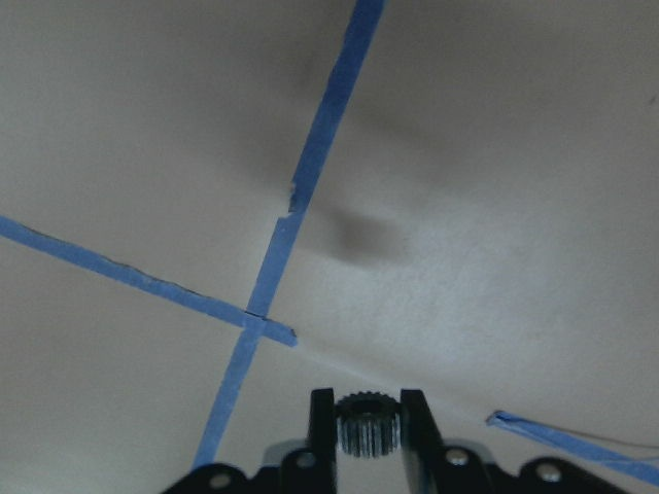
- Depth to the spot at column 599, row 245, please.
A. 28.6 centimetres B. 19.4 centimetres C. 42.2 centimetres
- B. 19.4 centimetres
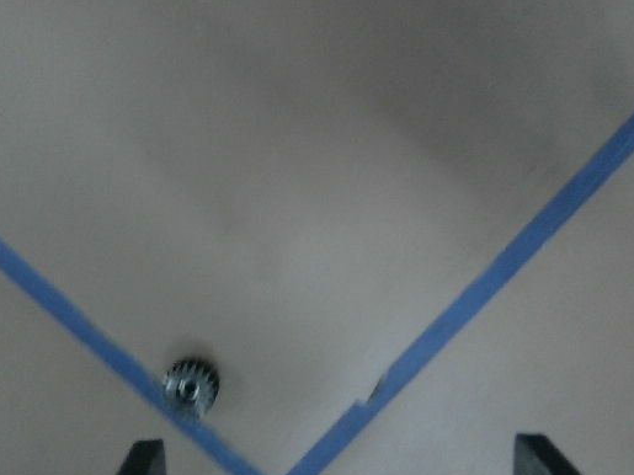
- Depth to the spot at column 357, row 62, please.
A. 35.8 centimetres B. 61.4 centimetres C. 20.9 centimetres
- C. 20.9 centimetres
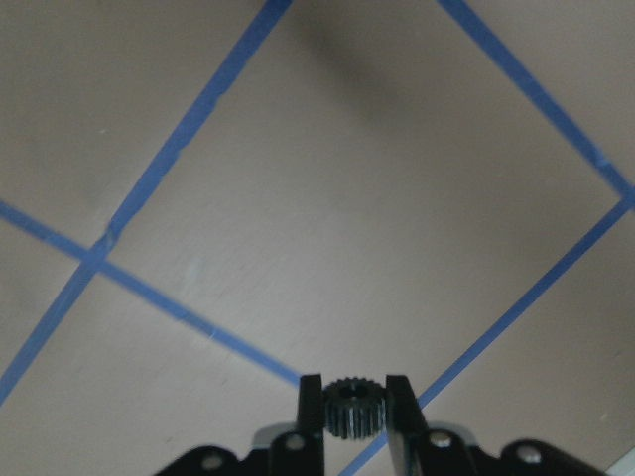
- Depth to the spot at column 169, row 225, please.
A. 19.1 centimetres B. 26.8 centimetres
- B. 26.8 centimetres
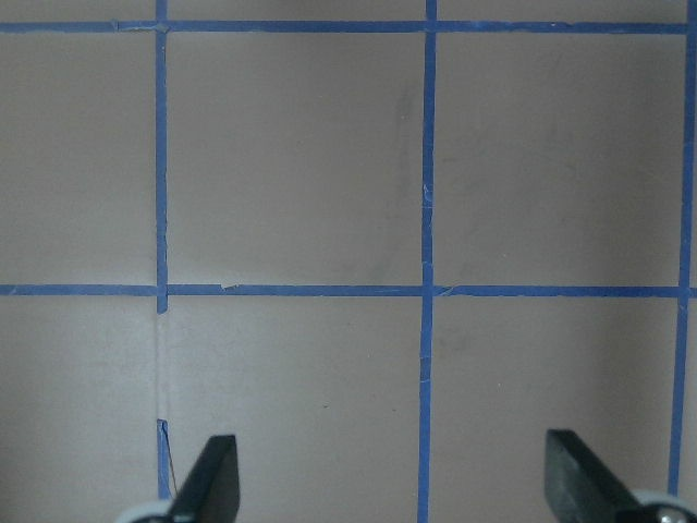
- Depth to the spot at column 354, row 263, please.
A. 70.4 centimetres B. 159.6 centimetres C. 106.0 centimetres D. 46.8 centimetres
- D. 46.8 centimetres
